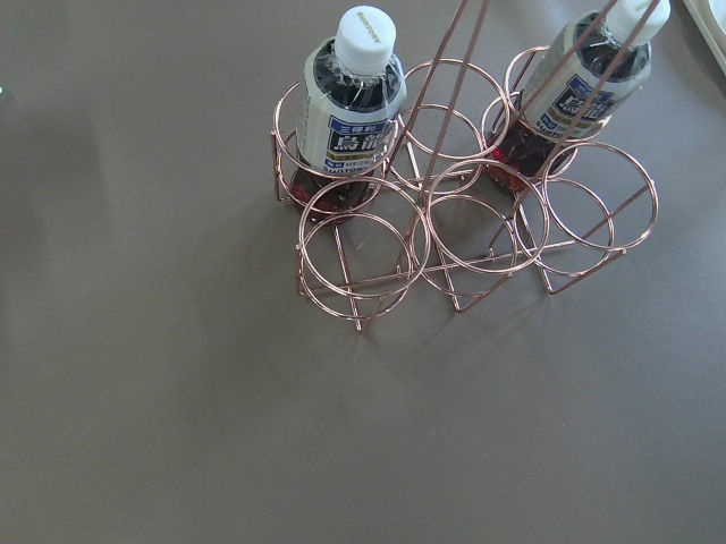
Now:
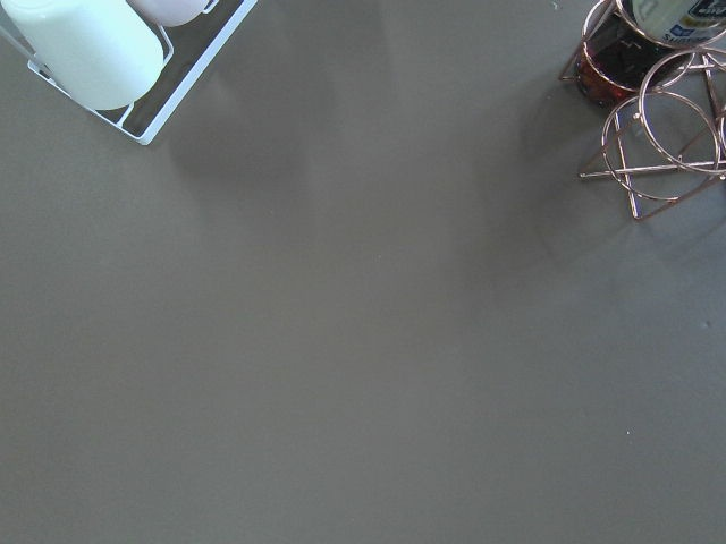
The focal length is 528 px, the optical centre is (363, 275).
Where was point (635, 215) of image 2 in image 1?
[359, 328]
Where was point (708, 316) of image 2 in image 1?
[436, 423]
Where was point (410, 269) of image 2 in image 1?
[124, 411]
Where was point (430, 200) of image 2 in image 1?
[147, 332]
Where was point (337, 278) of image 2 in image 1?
[38, 432]
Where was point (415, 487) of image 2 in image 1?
out of view
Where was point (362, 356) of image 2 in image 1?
[66, 521]
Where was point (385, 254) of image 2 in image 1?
[95, 398]
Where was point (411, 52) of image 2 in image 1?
[128, 181]
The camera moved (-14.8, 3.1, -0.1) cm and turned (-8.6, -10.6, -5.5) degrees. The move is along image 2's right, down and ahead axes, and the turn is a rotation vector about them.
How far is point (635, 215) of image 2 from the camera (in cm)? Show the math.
In image 1: (359, 328)
Lens distortion: small
Without the rotation = (359, 328) rotated by (8.6, 10.6, 5.5) degrees = (456, 253)
Parallax in x = 456 - 635 = -179 px
Pixels from centre = 456 - 363 = 93 px
Depth = (focal length * move right - pixels from centre * move ahead) / parallax = (528 * (-14.8) - 93 * (-0.1)) / (-179) = (-7814.4 - (-9.3)) / (-179) = -7805.1 / (-179) = 43.6 cm
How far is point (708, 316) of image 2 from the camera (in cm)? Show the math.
In image 1: (436, 423)
Lens distortion: small
Without the rotation = (436, 423) rotated by (8.6, 10.6, 5.5) degrees = (524, 356)
Parallax in x = 524 - 708 = -184 px
Pixels from centre = 524 - 363 = 161 px
Depth = (focal length * move right - pixels from centre * move ahead) / parallax = (528 * (-14.8) - 161 * (-0.1)) / (-184) = (-7814.4 - (-16.1)) / (-184) = -7798.3 / (-184) = 42.4 cm
